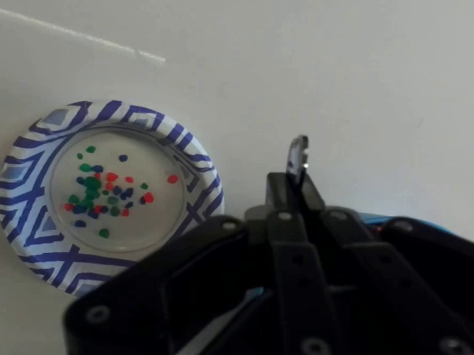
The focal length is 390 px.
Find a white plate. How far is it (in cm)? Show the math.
Pixel: (16, 196)
Opposite edges: (6, 237), (190, 132)
Span in the image = √((190 - 6)² + (237 - 132)²) = 212 px
Real span ≈ 14.2 cm
Depth = focal length × real span / span in the image = 390 × 14.2 / 212 = 26.1 cm
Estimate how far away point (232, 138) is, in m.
0.293
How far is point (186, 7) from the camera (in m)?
0.259
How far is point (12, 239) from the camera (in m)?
0.264
